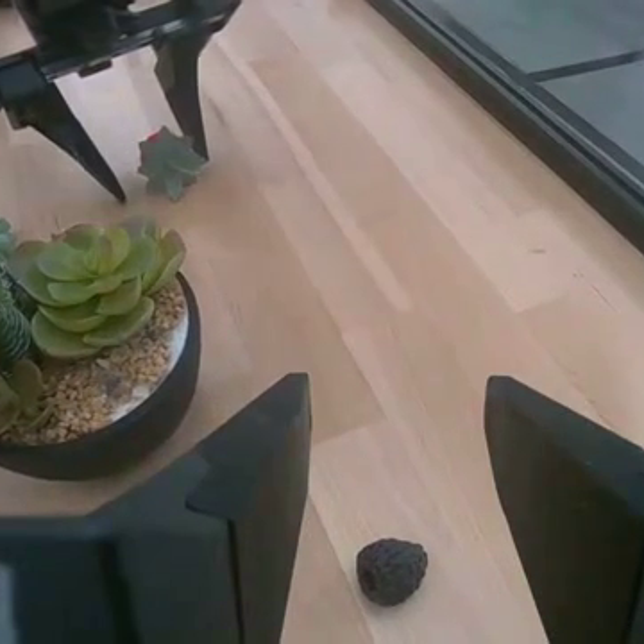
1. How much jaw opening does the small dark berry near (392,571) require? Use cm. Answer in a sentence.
The small dark berry near (392,571) has a width of 2.5 cm.
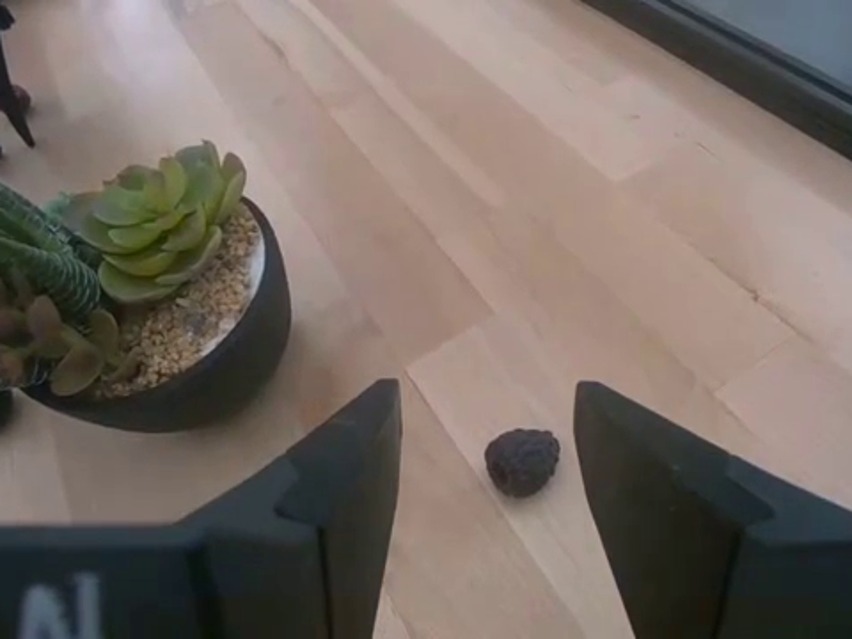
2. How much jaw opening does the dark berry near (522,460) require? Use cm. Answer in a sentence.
The dark berry near (522,460) has a width of 2.6 cm.
